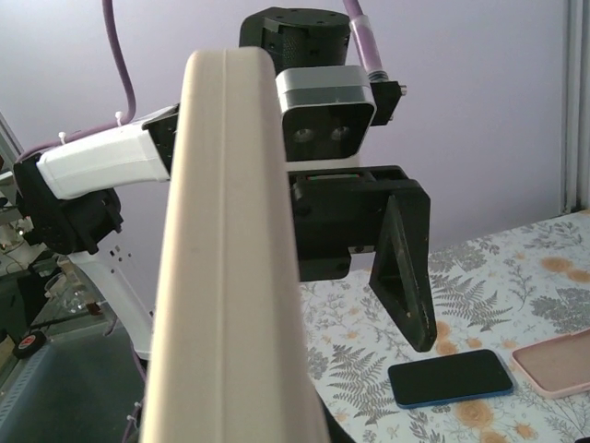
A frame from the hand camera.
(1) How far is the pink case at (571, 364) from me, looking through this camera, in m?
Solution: 0.505 meters
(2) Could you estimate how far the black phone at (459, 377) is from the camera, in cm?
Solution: 53.9 centimeters
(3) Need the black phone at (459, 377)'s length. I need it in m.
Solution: 0.147 meters
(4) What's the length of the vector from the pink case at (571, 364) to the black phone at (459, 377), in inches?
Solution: 5.2 inches
